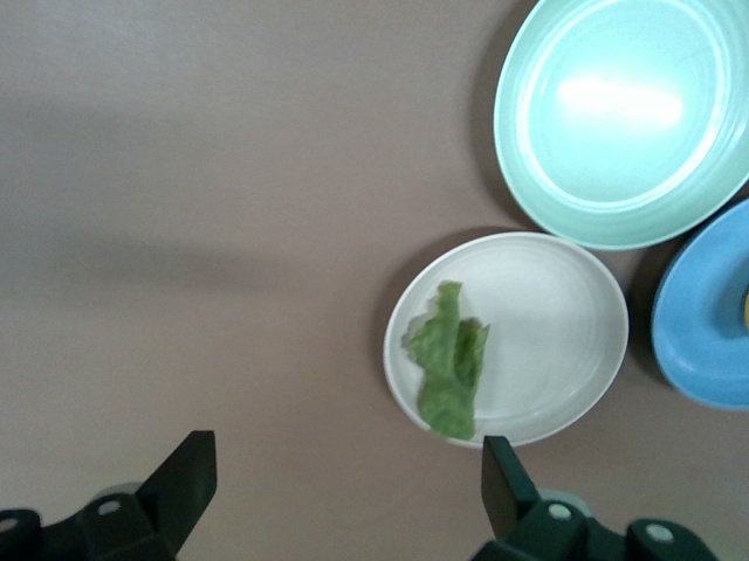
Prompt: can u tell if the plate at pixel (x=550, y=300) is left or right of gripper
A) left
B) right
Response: B)

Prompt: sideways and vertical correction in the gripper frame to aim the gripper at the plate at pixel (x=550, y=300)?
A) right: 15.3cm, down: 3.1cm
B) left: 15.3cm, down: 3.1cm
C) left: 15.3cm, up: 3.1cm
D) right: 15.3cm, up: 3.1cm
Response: D)

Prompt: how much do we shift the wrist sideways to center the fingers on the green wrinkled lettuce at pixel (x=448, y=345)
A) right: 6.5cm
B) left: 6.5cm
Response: A)

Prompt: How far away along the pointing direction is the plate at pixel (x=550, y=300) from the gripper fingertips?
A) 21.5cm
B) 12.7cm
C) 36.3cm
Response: A)

